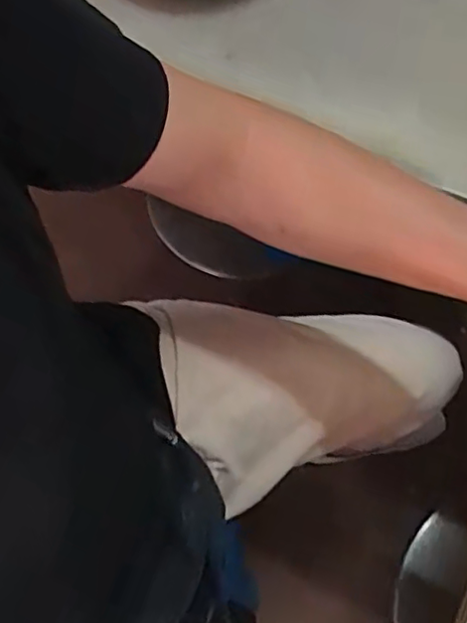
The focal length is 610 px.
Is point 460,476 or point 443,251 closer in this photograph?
point 443,251

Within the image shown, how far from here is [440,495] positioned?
3.617 ft

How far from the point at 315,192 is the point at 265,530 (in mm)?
887

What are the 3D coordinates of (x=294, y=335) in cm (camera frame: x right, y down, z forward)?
(6.2, 2.4, 62.2)

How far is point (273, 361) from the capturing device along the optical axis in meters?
0.600

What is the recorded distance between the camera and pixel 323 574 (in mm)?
1115

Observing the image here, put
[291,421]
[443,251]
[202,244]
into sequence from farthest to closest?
[202,244], [291,421], [443,251]

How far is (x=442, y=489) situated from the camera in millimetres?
1103

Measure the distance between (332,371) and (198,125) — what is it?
0.315m

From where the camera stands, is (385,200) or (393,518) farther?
(393,518)

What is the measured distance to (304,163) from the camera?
1.266 feet

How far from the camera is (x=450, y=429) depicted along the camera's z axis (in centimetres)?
110.9

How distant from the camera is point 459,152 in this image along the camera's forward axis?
468 millimetres

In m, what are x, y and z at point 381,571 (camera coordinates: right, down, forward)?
(0.258, 0.452, 1.097)

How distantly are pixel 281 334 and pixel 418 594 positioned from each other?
693mm

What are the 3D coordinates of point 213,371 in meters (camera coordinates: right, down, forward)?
(-0.019, 0.055, 0.580)

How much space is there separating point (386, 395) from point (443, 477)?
0.576 meters

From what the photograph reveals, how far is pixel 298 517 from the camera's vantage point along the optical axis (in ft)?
3.728

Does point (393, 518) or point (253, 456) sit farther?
point (393, 518)

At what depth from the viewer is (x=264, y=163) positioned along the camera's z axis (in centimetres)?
38.3

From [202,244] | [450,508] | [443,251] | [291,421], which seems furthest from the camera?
[202,244]

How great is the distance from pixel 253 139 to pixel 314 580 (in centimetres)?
94.7

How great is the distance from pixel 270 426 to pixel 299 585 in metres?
0.646
